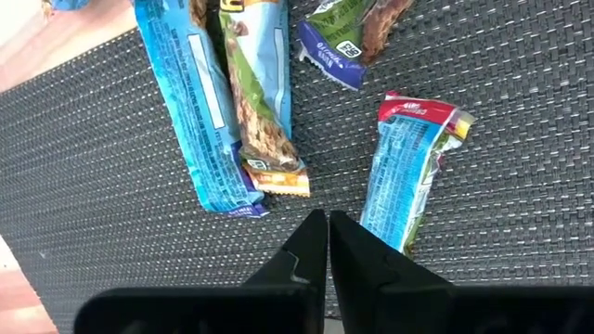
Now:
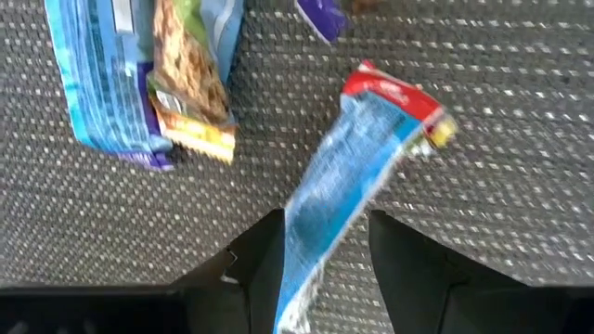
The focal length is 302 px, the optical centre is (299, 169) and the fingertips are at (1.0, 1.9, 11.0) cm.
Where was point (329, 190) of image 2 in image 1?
[388, 196]
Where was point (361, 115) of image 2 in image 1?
[395, 133]
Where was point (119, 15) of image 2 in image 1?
[215, 118]
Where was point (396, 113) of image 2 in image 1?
[420, 124]
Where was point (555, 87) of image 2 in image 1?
[558, 60]
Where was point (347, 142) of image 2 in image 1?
[390, 156]
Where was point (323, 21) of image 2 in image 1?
[347, 76]
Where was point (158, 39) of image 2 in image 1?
[242, 125]
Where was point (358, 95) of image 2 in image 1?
[388, 119]
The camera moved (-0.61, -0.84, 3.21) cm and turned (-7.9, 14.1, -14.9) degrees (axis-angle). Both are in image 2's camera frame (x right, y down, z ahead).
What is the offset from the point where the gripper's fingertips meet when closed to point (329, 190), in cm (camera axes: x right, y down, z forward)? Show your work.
In image 1: (388, 196)
Lens distortion: small
Without the rotation = (388, 196) rotated by (7.9, -14.1, 14.9) degrees = (308, 166)
Parallax in y = 166 - 190 = -24 px
Pixels from centre = 166 - 169 = -3 px
Depth = (focal length * move down - pixels from centre * move ahead) / parallax = (302 * (-0.84) - (-3) * 3.21) / (-24) = (-253.68 - (-9.63)) / (-24) = -244.05 / (-24) = 10.2 cm
Right of the camera = (x - centre x) * depth / focal length = (329 - 299) * 10.2 / 302 = 1.0 cm
Down from the camera = (y - centre y) * depth / focal length = (190 - 169) * 10.2 / 302 = 0.7 cm
Offset = (right, down, depth) - fingertips = (1.0, 0.7, 10.2) - (1.0, 1.9, 11.0) = (0.0, -1.2, -0.8) cm
Between the fingers? maybe
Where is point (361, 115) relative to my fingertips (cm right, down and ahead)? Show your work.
In image 1: (395, 133)
Lens distortion: small
Without the rotation = (395, 133) rotated by (7.9, -14.1, 14.9) degrees = (331, 109)
Parallax in x = 331 - 361 = -30 px
Pixels from centre = 331 - 299 = 32 px
Depth = (focal length * move right - pixels from centre * move ahead) / parallax = (302 * (-0.61) - 32 * 3.21) / (-30) = (-184.22 - 102.72) / (-30) = -286.94 / (-30) = 9.6 cm
Right of the camera = (x - centre x) * depth / focal length = (361 - 299) * 9.6 / 302 = 2.0 cm
Down from the camera = (y - centre y) * depth / focal length = (115 - 169) * 9.6 / 302 = -1.7 cm
Offset = (right, down, depth) - fingertips = (2.0, -1.7, 9.6) - (1.0, 1.9, 11.0) = (1.0, -3.6, -1.4) cm
Between the fingers? no
